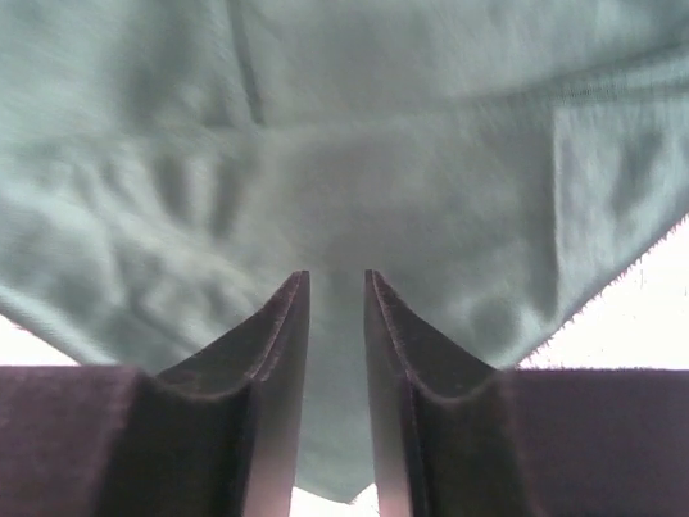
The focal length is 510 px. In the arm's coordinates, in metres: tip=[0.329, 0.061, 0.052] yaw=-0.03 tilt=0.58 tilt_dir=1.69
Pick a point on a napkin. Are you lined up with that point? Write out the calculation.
Napkin: at (353, 98)
Where the gripper would land: (347, 241)
Offset right in the picture ≈ 0.002 m
Offset up in the picture ≈ 0.051 m
Picture right, in the arm's axes = (cos(yaw), sin(yaw)) = (cos(-0.03), sin(-0.03)) = (1.000, -0.030)
Picture up, in the arm's axes = (-sin(yaw), cos(yaw)) = (0.030, 1.000)
Move = offset right × picture right + offset up × picture up = 0.002 × (1.000, -0.030) + 0.051 × (0.030, 1.000) = (0.004, 0.051) m
New position = tip + move = (0.329, 0.061) + (0.004, 0.051) = (0.333, 0.112) m
Length of the move = √(0.004² + 0.051²) = 0.051 m
Lined up (within 0.02 m)? 0.051 ≥ 0.02, so no
